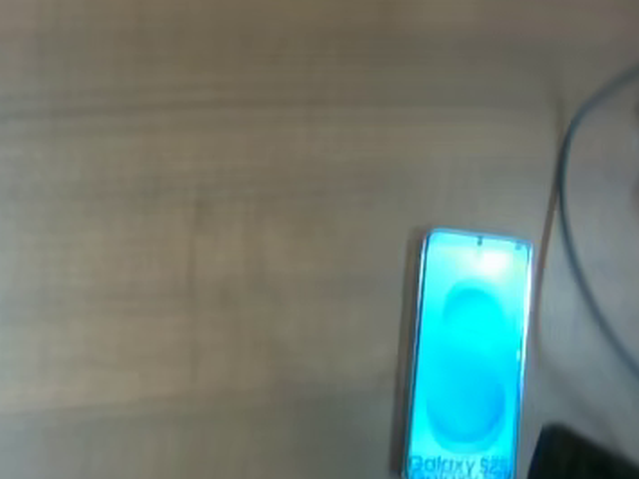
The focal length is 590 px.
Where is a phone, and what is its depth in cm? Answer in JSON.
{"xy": [467, 298], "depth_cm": 33.1}
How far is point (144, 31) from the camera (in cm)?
30.7
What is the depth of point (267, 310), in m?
0.314
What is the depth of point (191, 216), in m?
0.307
